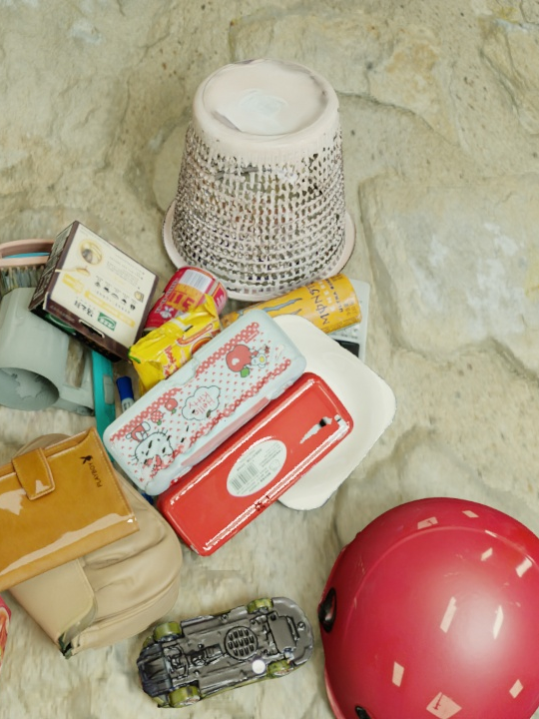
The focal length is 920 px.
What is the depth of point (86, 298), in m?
0.913
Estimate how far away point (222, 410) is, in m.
0.835
